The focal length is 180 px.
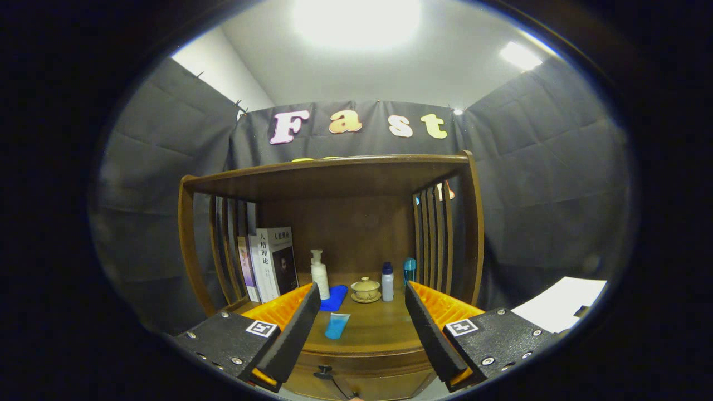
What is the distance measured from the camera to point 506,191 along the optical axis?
2.673 feet

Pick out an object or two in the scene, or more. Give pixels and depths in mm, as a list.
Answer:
- saucer (366,299): 443 mm
- blue cloth (335,298): 460 mm
- shelf (334,172): 294 mm
- white pump bottle (320,274): 462 mm
- teal bottle (410,270): 473 mm
- small white bottle (387,282): 447 mm

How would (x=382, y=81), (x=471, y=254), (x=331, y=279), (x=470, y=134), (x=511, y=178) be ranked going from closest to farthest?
(x=471, y=254), (x=331, y=279), (x=511, y=178), (x=470, y=134), (x=382, y=81)

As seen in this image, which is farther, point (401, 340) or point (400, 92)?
point (400, 92)

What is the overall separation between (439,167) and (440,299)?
246mm

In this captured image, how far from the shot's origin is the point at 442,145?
1202mm

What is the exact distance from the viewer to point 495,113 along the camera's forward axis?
845 millimetres

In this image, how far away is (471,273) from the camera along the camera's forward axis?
0.782 feet

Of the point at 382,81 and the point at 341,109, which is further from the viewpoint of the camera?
the point at 382,81

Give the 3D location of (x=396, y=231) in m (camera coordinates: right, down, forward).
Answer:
(0.115, 0.089, 0.579)

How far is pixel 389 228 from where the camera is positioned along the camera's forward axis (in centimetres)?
58.0

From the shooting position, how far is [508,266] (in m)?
0.730

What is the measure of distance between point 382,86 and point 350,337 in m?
2.809

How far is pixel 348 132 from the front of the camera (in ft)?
3.779

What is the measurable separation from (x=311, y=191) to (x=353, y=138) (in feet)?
2.787

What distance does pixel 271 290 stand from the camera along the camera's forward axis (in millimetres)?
389

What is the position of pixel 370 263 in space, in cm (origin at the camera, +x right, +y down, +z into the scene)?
(3.1, 20.7, 57.1)

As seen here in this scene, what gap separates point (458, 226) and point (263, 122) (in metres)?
1.541
